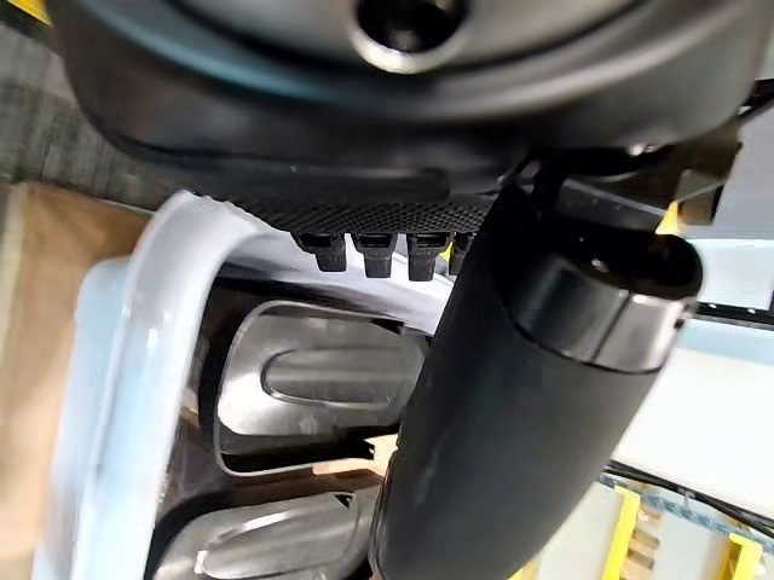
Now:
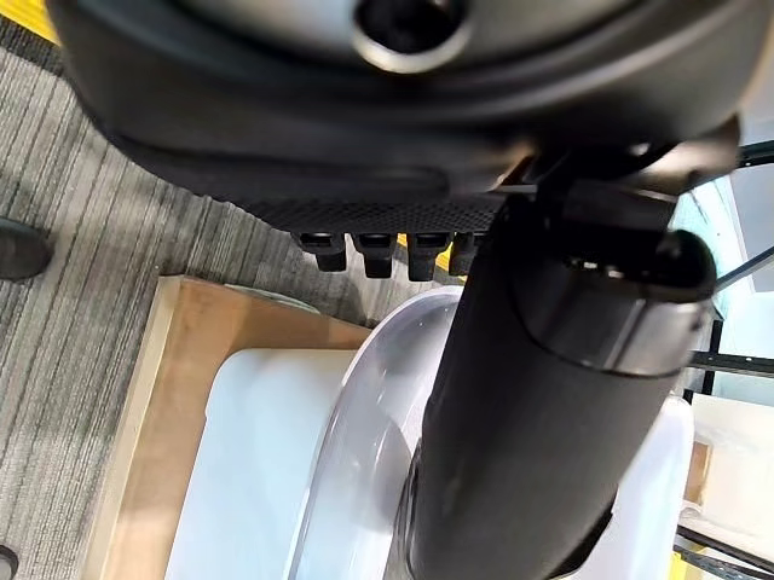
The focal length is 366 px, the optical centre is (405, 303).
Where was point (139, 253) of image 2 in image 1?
out of view
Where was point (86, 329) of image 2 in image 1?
out of view
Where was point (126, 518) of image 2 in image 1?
[1, 412]
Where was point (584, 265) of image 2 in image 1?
on the gripper
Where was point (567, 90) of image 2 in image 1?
on the gripper
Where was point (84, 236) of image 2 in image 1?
out of view
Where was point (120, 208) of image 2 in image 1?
out of view
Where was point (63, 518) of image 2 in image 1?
out of view
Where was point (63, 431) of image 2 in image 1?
out of view
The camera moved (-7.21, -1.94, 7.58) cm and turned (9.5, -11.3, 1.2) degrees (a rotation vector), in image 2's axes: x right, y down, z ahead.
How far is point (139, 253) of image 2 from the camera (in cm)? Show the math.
Match in image 1: out of view, so can't triangulate
Estimated depth ≈ 45.8 cm
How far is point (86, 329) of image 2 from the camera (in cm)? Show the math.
Match in image 1: out of view, so can't triangulate
Estimated depth ≈ 43.2 cm
